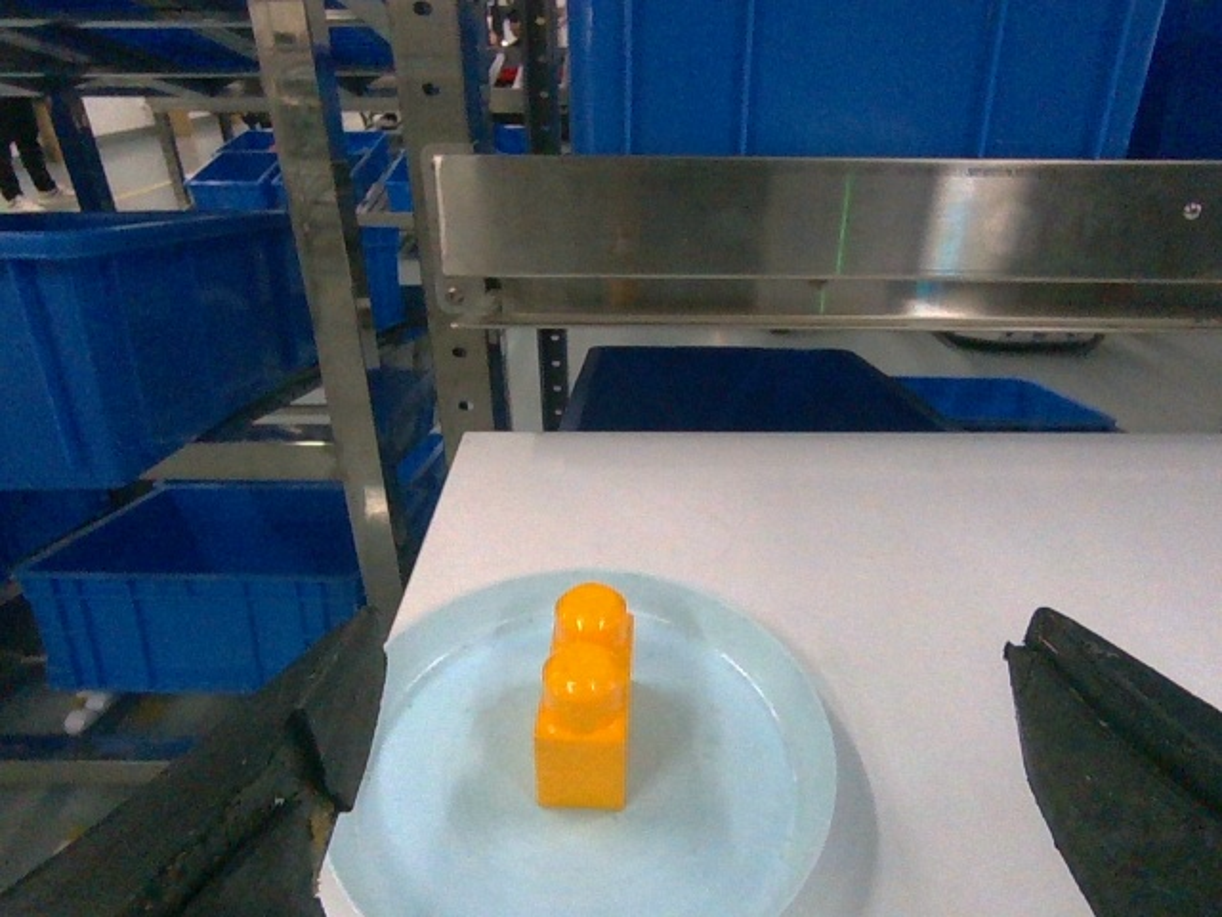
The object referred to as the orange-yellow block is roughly 78 mm long.
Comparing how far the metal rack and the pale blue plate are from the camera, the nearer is the pale blue plate.
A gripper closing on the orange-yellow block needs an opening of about 30 mm.
